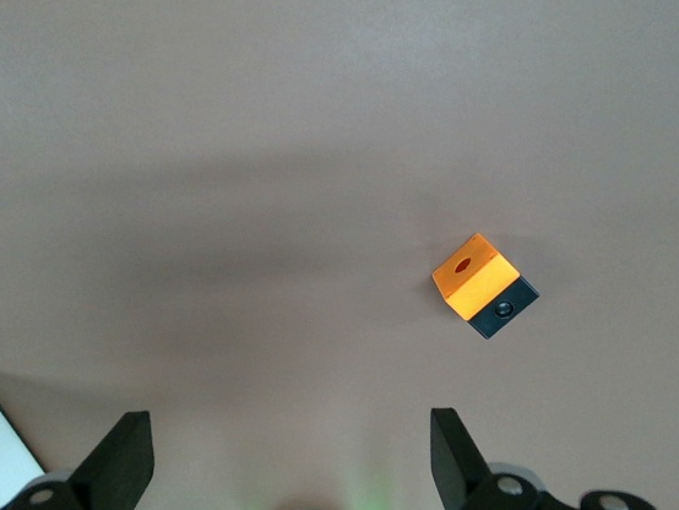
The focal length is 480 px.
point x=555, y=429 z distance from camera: 62.0 centimetres
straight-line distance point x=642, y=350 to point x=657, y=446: 15.0 centimetres
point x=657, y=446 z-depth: 63.0 centimetres
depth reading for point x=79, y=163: 50.1 centimetres
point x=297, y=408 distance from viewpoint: 60.8 centimetres
